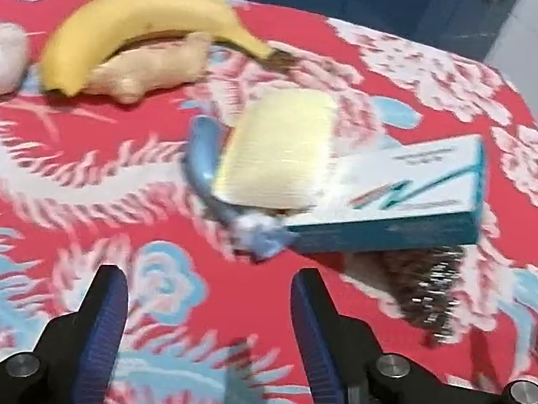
Input: Locate a pale yellow sponge and estimate the distance from the camera (metres). Write "N/A" for anything that's not in the picture.
Output: (275, 149), 0.212 m
Input: Locate the banana with one point. Write "N/A" for anything that's not in the picture.
Output: (134, 19)
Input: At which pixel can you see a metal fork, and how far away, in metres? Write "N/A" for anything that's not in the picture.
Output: N/A
Input: Point to the steel scourer. Write "N/A" for anything that's not in the picture.
Output: (423, 289)
